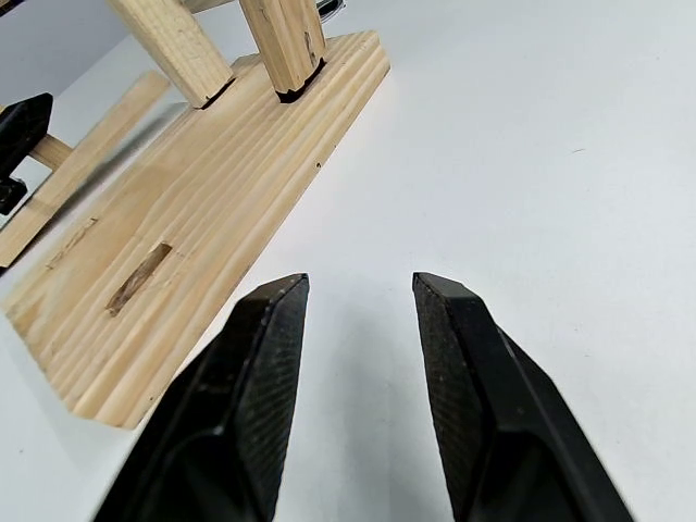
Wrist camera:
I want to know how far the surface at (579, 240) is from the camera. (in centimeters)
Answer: 12.1 cm
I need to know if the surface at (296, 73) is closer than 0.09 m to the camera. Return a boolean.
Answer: false
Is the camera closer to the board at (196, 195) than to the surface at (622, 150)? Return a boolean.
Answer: false
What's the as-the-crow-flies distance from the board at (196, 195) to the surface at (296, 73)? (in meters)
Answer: 0.096 m
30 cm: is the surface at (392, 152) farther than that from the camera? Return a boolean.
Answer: false
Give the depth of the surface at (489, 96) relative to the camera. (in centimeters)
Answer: 17.9 cm
